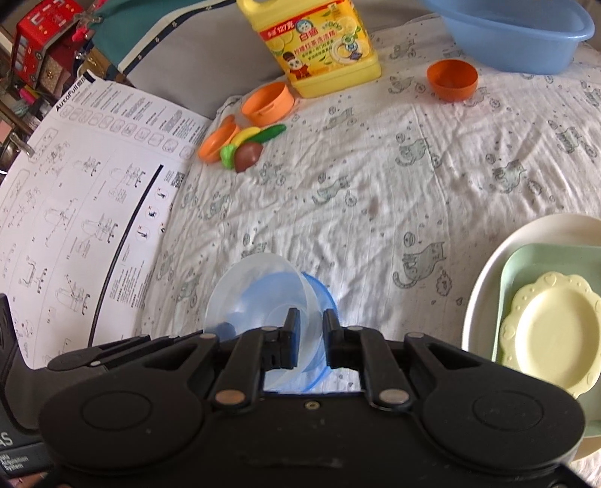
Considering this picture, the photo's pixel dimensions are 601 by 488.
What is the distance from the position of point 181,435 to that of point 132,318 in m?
0.502

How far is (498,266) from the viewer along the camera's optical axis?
17.3 centimetres

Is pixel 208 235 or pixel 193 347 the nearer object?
pixel 193 347

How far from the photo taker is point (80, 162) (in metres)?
0.456

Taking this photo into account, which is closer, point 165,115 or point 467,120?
point 467,120

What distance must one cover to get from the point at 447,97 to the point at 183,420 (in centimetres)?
36.9

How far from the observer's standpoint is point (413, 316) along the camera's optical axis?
0.206 m

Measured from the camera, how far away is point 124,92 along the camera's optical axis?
0.561 metres

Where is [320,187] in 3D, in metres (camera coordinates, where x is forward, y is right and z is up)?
(0.316, 0.010, 0.069)

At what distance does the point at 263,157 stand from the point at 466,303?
1.102 feet

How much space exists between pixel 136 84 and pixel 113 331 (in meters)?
0.656

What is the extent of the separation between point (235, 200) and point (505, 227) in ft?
1.106

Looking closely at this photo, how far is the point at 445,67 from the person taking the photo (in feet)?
0.897

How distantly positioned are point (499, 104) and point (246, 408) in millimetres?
371

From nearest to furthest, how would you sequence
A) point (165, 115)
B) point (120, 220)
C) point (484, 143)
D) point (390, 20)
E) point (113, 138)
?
point (484, 143) < point (390, 20) < point (120, 220) < point (113, 138) < point (165, 115)

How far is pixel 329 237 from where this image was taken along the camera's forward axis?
278 mm

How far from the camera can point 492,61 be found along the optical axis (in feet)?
0.835

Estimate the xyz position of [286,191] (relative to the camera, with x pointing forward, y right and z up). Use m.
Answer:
(0.334, -0.030, 0.069)

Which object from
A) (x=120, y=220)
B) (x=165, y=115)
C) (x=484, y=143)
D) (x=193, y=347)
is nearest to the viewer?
(x=193, y=347)

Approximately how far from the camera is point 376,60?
1.139 ft

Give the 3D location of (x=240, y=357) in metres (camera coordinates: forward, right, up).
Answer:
(0.074, -0.020, -0.031)

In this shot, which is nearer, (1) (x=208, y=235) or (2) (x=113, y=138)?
(1) (x=208, y=235)

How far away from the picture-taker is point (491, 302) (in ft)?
0.546
